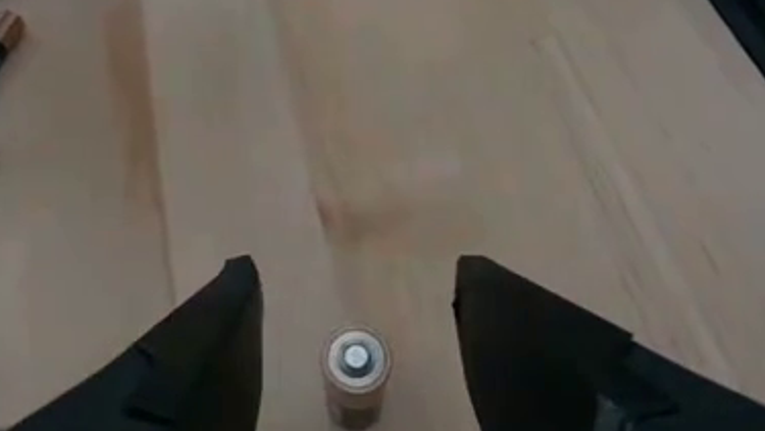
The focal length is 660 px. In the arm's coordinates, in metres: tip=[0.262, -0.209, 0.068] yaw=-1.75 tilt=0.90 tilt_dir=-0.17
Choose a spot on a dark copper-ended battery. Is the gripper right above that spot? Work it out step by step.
Dark copper-ended battery: at (358, 354)
Spot straight below the gripper: (341, 341)
Gap right in the picture: about 0.003 m
Gap up in the picture: about -0.004 m
Picture right, in the arm's axes = (cos(yaw), sin(yaw)) = (cos(-1.75), sin(-1.75)) = (-0.178, -0.984)
Picture up, in the arm's axes = (-sin(yaw), cos(yaw)) = (0.984, -0.178)
Move = gap right * picture right + gap up * picture up = 0.003 * (-0.178, -0.984) + (-0.004) * (0.984, -0.178) = (-0.004, -0.002) m
Target = tip + move = (0.262, -0.209) + (-0.004, -0.002) = (0.258, -0.211) m
Length of the move = sqrt((-0.004)^2 + (-0.002)^2) = 0.004 m
Lined up (within 0.02 m)? 0.004 < 0.02, so yes
